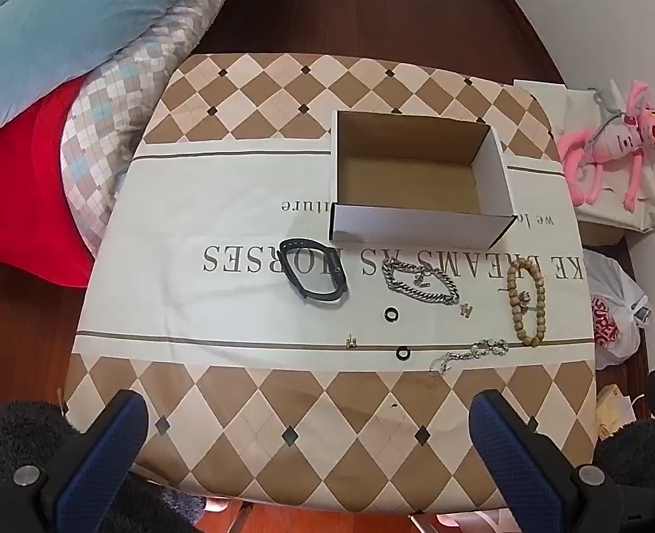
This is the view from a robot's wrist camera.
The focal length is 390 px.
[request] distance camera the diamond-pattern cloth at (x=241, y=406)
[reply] 0.334 meters.
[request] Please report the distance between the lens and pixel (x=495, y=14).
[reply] 1.414 meters.
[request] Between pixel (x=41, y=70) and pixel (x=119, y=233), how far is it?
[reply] 0.277 meters.
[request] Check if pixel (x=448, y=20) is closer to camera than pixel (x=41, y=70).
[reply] No.
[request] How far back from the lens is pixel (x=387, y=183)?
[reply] 0.433 meters.
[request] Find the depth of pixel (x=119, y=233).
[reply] 0.399 meters.
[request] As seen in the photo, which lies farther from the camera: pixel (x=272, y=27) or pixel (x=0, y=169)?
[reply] Pixel (x=272, y=27).
